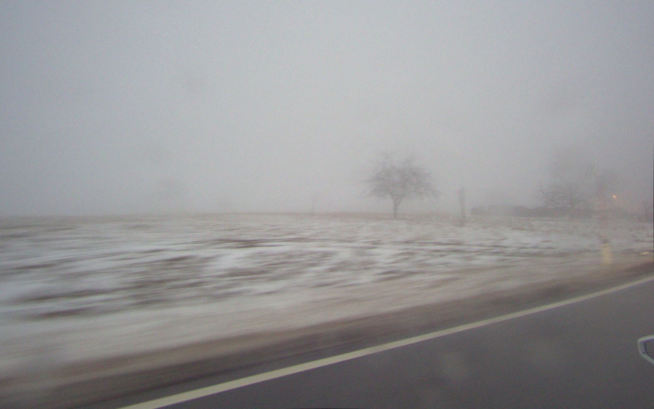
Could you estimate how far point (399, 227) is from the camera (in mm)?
20340

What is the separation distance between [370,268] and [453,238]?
757 cm

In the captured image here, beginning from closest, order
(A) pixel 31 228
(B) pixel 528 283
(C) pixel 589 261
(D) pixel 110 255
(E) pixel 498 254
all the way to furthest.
1. (B) pixel 528 283
2. (D) pixel 110 255
3. (C) pixel 589 261
4. (E) pixel 498 254
5. (A) pixel 31 228

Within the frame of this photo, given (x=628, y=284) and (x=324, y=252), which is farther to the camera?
(x=324, y=252)

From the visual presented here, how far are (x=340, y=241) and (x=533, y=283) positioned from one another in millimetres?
7756

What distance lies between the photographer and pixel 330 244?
40.0 feet

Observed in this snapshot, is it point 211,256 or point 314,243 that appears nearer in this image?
point 211,256

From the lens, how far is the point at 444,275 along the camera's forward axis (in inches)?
285

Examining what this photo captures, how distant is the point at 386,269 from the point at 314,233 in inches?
333

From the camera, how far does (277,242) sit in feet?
40.0

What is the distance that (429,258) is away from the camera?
31.6 feet

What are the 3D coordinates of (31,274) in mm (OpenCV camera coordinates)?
(-5920, 1290, 6653)

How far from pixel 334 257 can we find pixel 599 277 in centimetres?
625

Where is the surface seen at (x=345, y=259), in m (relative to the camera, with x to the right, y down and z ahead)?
(0.42, 1.35, 8.92)

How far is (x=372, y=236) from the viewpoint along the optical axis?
50.7 feet

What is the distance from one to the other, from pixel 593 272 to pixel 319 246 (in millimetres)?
7278

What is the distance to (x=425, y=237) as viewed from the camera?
14765 millimetres

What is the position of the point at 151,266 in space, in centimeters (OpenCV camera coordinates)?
(-399, 128, 749)

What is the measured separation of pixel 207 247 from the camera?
35.6 ft

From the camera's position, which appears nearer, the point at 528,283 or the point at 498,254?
the point at 528,283

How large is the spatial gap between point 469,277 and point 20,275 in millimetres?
9067

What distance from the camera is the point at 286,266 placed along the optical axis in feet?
27.0

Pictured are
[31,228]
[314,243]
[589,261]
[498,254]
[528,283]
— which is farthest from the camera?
[31,228]
